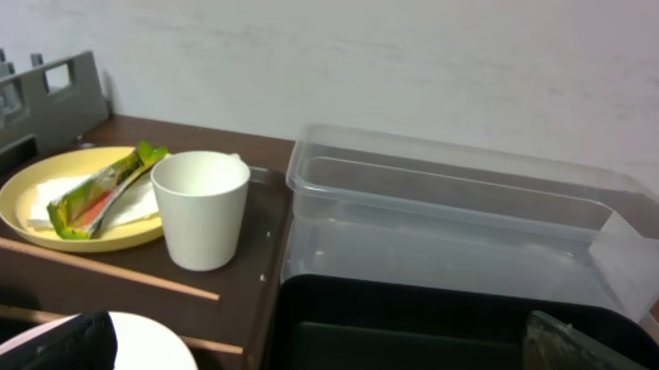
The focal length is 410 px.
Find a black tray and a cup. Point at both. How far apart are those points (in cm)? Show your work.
Black tray: pixel (396, 355), depth ≈ 30.1 cm
Cup: pixel (198, 178), depth ≈ 36.0 cm
Offset in the image plane ≈ 20.9 cm
Depth offset = 36.0 - 30.1 = 5.9 cm
Straight-line distance = √(offset in the image plane² + depth offset²) = √(20.9² + 5.9²) = 21.7 cm
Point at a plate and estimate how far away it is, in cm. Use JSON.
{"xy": [77, 162], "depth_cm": 46.5}
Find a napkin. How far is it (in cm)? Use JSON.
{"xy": [136, 205], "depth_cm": 41.1}
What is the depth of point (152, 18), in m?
0.559
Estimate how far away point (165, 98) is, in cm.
61.1
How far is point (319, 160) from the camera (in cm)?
41.3
